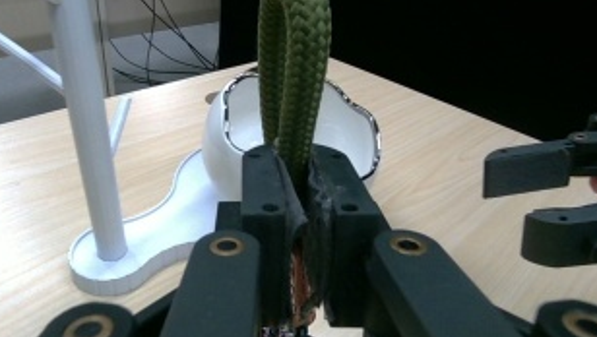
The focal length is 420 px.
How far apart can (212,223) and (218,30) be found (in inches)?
70.69

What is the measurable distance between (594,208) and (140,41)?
182.1cm

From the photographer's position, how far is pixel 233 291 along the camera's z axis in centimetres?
6.0

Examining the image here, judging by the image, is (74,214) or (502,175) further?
(74,214)

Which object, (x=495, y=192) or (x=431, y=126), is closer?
(x=495, y=192)

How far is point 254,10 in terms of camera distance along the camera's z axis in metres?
1.419

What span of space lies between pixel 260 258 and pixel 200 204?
28.1 cm

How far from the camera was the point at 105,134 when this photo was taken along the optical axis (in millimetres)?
234

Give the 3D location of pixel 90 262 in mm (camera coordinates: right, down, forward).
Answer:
(-143, 65, 279)

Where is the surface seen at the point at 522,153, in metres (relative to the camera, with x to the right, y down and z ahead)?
(0.105, -0.007, 0.209)

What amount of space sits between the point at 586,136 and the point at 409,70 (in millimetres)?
1003

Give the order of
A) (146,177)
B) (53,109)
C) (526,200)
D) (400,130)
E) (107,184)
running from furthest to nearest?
(53,109)
(400,130)
(526,200)
(146,177)
(107,184)

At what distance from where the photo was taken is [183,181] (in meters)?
0.366

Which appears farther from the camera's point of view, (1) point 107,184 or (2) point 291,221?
(1) point 107,184

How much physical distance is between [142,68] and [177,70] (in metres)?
0.168

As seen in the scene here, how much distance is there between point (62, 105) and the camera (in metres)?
1.752

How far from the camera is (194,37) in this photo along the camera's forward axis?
1884 millimetres

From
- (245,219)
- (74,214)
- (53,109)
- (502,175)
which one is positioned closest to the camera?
(245,219)

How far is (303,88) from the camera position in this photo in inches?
3.53

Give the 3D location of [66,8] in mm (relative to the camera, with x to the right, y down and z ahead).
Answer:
(-109, -75, 185)

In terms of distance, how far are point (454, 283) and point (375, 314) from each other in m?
0.020

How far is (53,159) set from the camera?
38.9 cm

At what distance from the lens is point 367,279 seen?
0.082 metres
